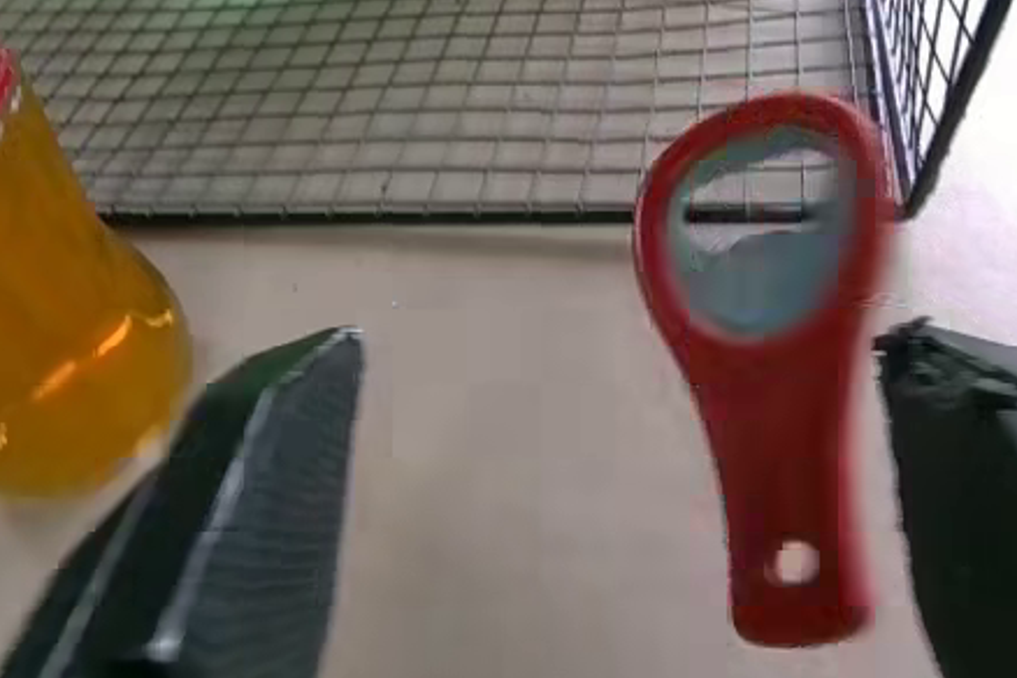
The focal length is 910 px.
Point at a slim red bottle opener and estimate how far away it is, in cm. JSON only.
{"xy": [772, 335], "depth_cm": 9.4}
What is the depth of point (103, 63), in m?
0.293
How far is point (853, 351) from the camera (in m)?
0.093
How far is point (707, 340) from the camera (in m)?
0.097
